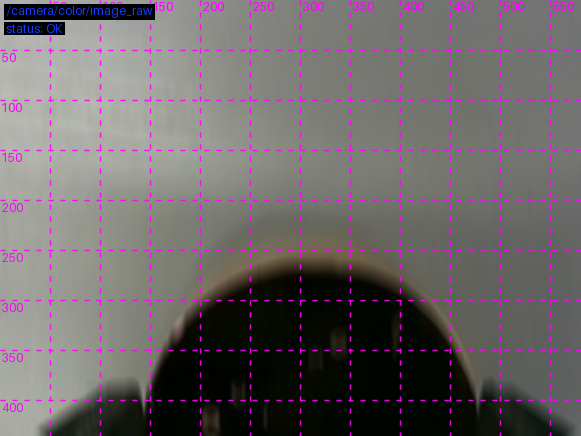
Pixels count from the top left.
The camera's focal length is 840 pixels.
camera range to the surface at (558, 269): 18.2 centimeters.
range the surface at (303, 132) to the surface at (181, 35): 3.1 centimeters.
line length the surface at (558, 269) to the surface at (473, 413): 5.8 centimeters.
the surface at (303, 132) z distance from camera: 17.5 centimeters.
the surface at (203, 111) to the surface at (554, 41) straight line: 7.3 centimeters.
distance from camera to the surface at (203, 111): 17.3 centimeters.
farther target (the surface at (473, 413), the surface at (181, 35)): The surface at (181, 35).
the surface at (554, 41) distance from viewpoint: 17.4 centimeters.
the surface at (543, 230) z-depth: 18.0 centimeters.
